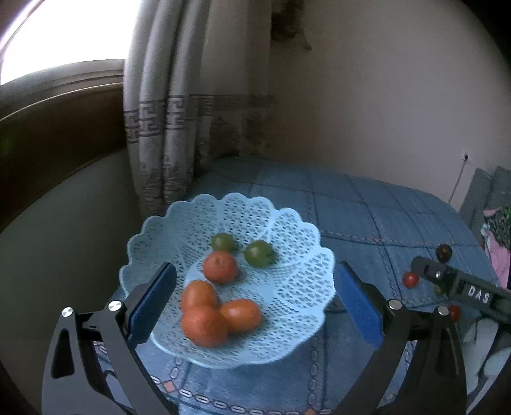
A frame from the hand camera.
Question: Which one is more in the foreground, the red tomato at pixel (410, 280) or the blue checked cloth? Tell me briefly.
Answer: The red tomato is in front.

Question: What would you say the width of the orange fruit at pixel (219, 267) is? Tell me briefly.
Answer: About 3.7 cm, judging by the image.

